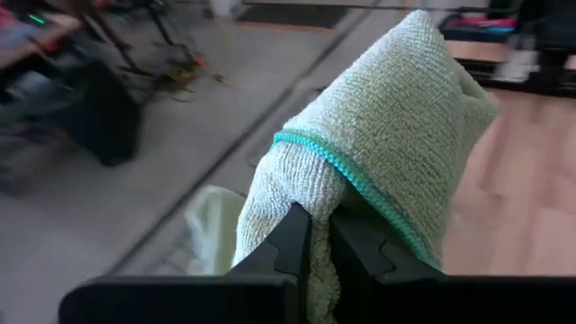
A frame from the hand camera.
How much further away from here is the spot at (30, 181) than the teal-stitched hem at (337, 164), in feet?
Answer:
Roughly 7.4 ft
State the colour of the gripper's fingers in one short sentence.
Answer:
The gripper's fingers are black.
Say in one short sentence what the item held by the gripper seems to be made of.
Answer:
It seems to be made of soft terry or microfibre fabric.
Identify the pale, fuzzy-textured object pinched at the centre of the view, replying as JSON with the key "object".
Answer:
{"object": "cloth"}
